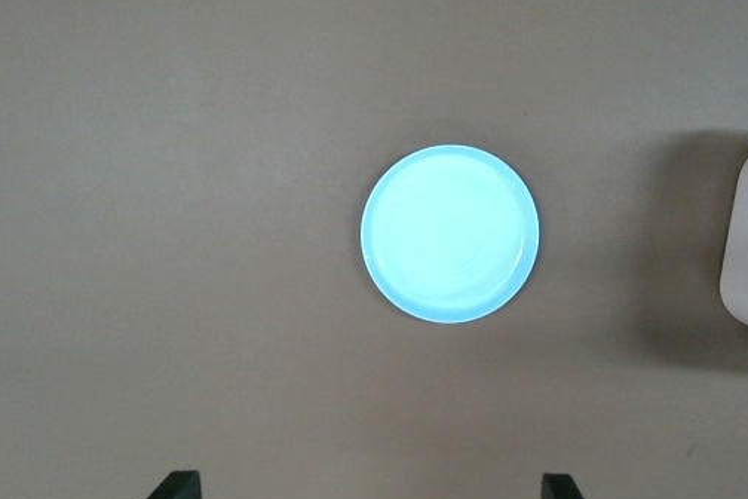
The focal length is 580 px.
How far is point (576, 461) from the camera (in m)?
0.657
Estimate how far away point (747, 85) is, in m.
0.589
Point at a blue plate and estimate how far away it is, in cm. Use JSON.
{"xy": [448, 233], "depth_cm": 61.0}
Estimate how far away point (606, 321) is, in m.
0.631
